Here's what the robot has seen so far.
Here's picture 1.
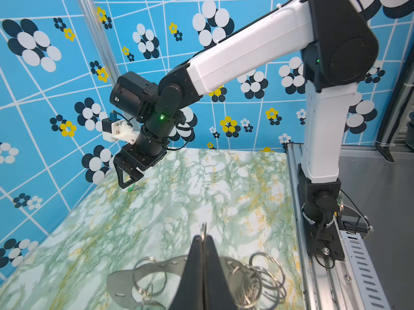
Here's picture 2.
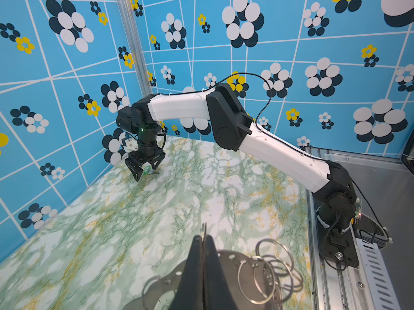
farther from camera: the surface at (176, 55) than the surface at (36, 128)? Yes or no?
Yes.
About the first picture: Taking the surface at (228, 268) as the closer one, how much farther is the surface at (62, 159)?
Roughly 7 inches.
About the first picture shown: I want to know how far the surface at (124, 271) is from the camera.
Roughly 17 inches.
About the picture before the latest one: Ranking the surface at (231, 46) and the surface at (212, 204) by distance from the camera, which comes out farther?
The surface at (212, 204).
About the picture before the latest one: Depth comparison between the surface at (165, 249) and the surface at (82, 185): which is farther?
The surface at (82, 185).
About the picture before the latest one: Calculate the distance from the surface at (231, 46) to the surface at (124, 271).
Roughly 20 inches.
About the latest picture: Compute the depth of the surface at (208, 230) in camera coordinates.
Roughly 19 inches.
